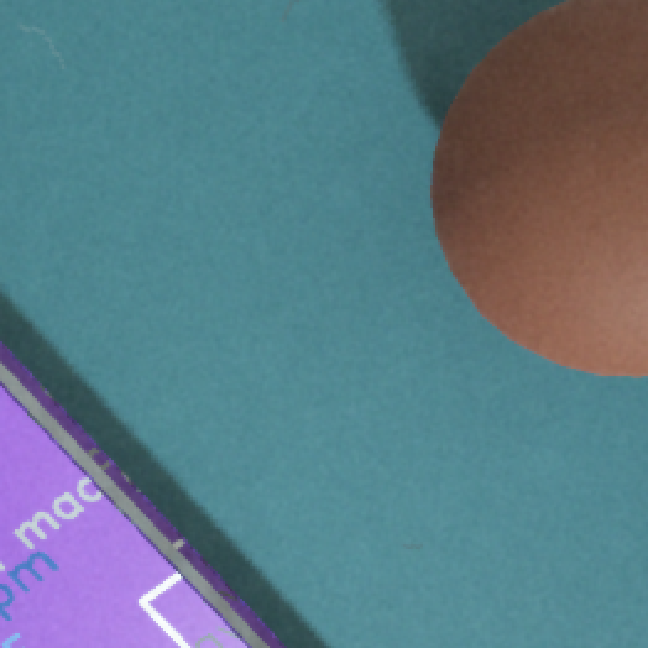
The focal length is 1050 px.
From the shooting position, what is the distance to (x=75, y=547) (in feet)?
0.436

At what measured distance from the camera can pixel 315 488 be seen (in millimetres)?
143

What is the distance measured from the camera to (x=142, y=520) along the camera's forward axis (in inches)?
5.49

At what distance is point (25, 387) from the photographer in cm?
13.4

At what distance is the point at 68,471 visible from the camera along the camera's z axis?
129 mm

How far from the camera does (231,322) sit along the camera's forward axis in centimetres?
13.4

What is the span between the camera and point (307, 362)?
0.448 feet
